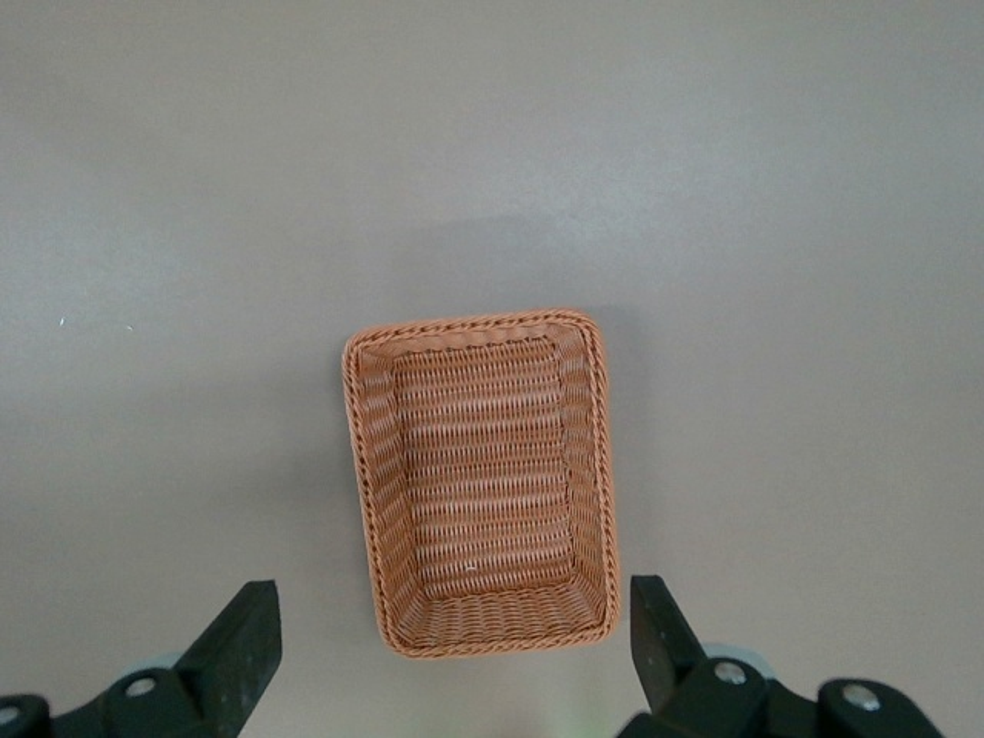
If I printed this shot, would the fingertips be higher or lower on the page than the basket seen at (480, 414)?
lower
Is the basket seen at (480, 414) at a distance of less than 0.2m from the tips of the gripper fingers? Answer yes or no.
no
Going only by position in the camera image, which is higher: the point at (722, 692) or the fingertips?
the fingertips
